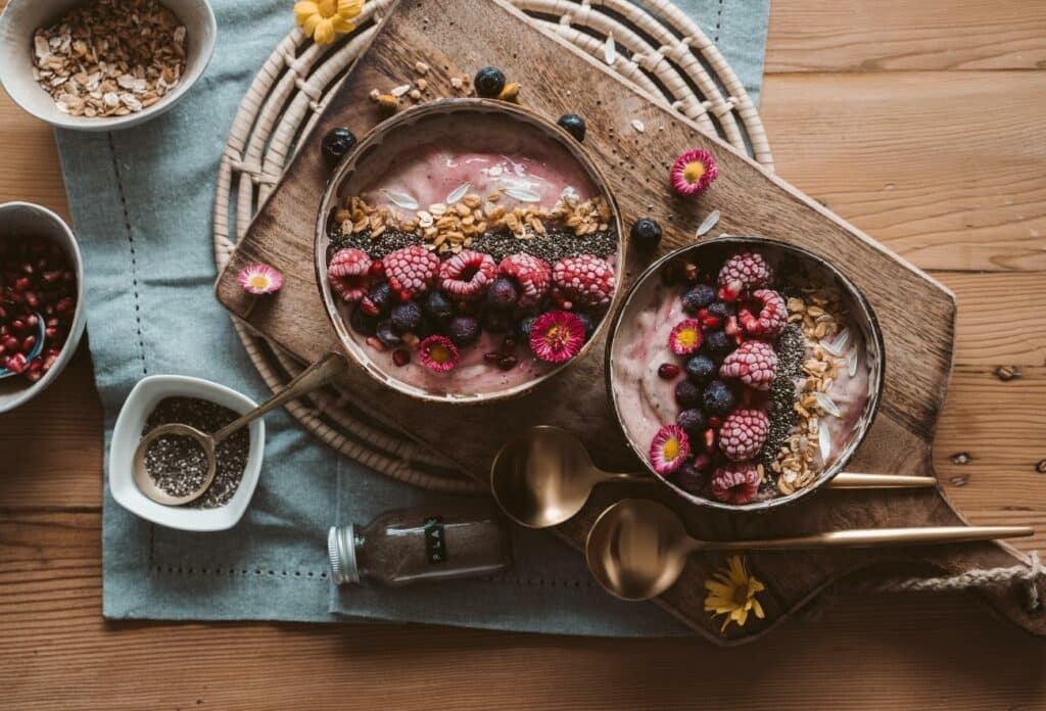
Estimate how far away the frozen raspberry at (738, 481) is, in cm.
69.8
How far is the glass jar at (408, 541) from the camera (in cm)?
74.4
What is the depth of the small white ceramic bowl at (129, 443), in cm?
74.5
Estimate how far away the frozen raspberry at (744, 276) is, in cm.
69.7
